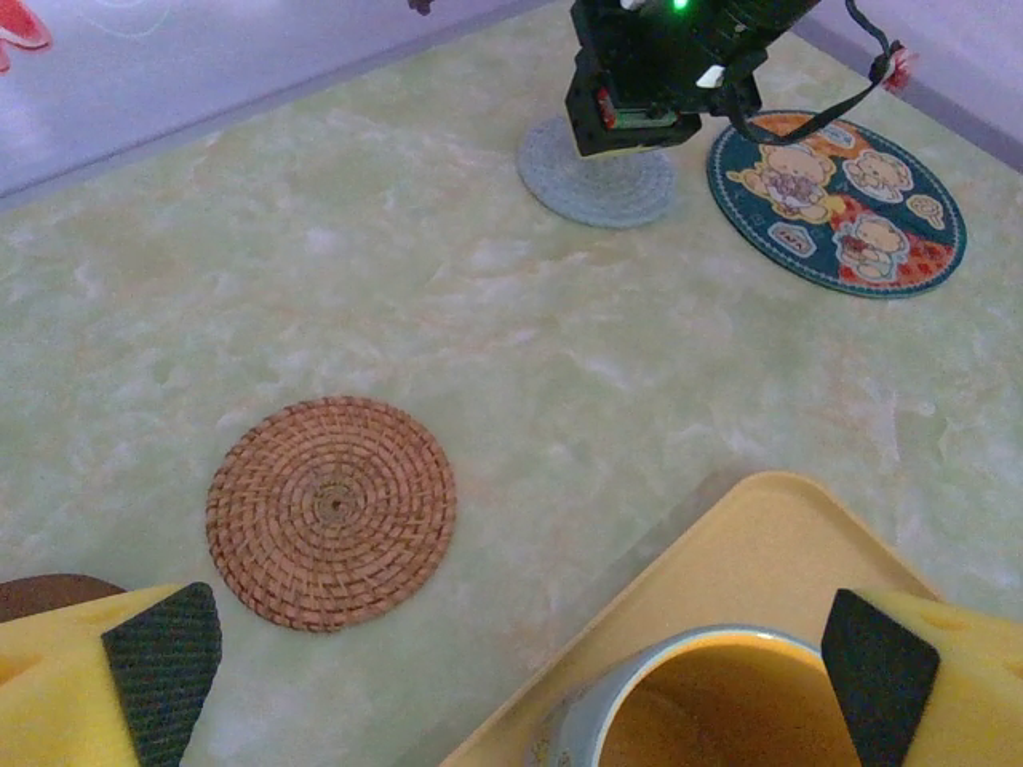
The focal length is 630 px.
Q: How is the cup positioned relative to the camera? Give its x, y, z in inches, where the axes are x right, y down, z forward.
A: (2.8, 4.2, 8.4)
